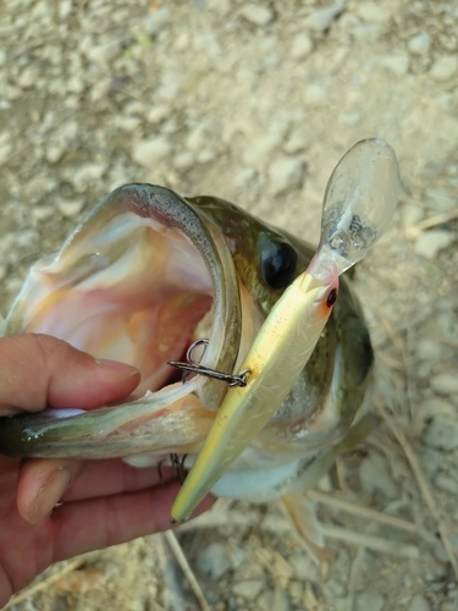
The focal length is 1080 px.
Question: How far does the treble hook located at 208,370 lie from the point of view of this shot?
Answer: 320 mm.

